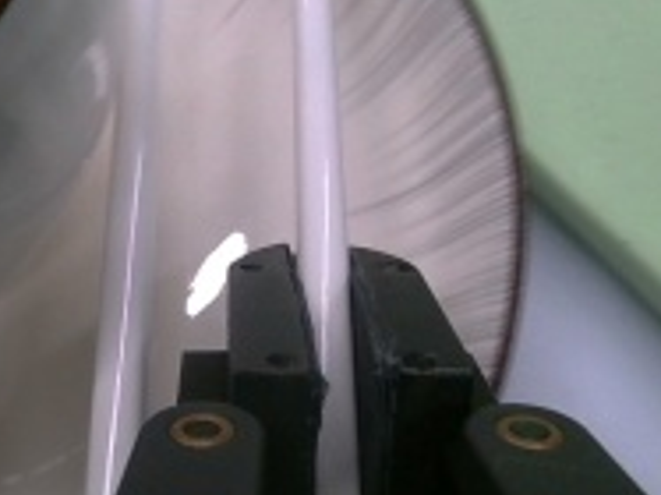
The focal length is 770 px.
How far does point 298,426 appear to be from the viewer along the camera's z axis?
0.254 feet

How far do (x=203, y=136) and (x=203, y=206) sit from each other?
14 millimetres

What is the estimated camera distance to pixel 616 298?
138mm

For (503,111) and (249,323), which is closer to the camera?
(249,323)

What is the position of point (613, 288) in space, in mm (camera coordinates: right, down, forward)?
(48, 7, 139)

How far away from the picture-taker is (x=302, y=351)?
0.266ft

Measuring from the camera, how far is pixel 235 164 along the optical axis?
142 mm

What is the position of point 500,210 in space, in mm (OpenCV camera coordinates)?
(22, -5, 108)

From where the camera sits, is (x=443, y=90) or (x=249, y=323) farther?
(x=443, y=90)

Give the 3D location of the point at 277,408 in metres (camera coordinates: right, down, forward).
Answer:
(-0.006, 0.016, 0.077)

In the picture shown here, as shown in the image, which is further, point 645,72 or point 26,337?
point 645,72

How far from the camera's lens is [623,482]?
66mm

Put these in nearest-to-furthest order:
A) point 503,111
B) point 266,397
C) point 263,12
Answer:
1. point 266,397
2. point 503,111
3. point 263,12

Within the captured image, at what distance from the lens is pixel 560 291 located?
0.139 m

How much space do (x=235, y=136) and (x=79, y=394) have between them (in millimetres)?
56

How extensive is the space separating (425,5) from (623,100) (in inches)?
1.90

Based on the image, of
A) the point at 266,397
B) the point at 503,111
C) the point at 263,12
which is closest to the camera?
the point at 266,397

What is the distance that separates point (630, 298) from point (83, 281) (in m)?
0.095

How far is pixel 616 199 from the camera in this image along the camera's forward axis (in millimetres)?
141

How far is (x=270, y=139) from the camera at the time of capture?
142 mm

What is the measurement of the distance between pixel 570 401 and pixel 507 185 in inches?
1.72

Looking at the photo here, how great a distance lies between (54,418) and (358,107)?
0.234 feet

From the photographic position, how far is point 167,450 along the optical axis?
0.067 meters
